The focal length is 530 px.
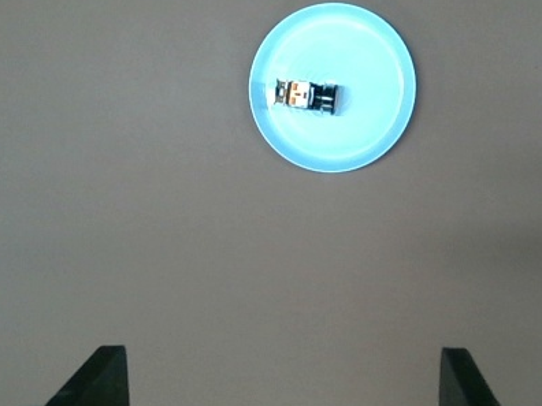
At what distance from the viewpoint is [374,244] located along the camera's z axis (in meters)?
0.608

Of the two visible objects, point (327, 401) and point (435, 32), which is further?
point (327, 401)

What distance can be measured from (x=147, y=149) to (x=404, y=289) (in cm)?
35.0

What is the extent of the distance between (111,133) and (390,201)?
13.74 inches

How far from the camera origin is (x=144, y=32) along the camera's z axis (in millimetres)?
637

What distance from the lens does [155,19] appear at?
631 millimetres

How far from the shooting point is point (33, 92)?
68.4 centimetres

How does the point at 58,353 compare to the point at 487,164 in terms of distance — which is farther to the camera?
the point at 58,353

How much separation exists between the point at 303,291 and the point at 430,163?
0.698ft

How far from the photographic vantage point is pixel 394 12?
56.4cm

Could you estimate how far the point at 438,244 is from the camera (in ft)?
1.937

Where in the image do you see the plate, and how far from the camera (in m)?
(368, 123), 0.582 m

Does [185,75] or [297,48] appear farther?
[185,75]

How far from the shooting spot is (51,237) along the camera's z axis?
27.92 inches

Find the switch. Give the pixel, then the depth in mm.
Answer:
(307, 95), 571 mm

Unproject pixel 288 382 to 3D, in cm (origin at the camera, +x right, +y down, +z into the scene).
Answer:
(2.2, 21.9, 66.0)

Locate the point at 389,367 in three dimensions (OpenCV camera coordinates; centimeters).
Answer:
(14.0, 19.4, 62.6)

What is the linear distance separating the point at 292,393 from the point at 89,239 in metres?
0.318

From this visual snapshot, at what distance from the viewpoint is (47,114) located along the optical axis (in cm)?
68.4
